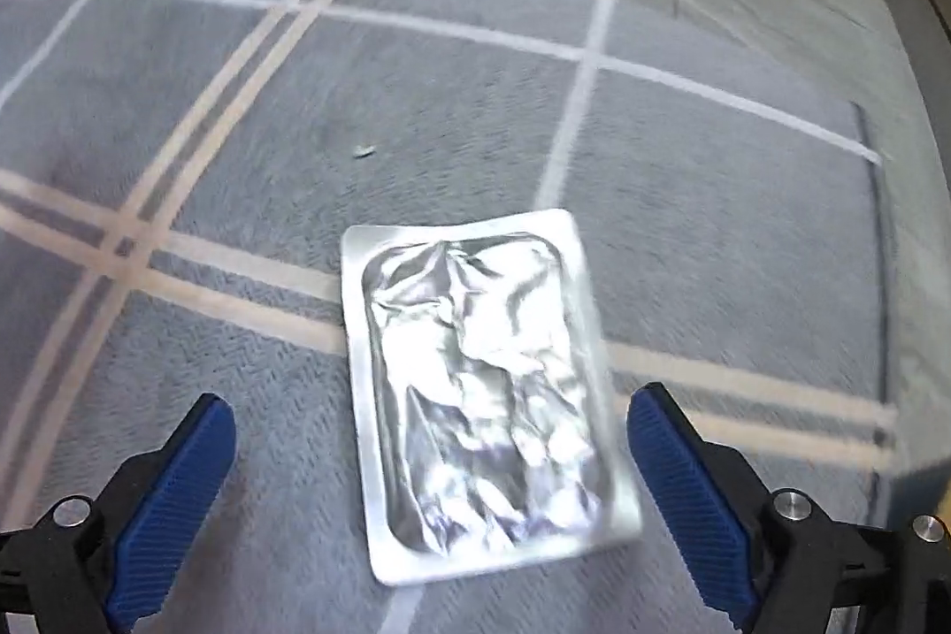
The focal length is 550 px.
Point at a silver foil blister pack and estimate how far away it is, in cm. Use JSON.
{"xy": [494, 459], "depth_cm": 13.2}
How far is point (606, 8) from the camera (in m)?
0.215
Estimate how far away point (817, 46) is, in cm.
57.8
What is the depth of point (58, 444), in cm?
12.7
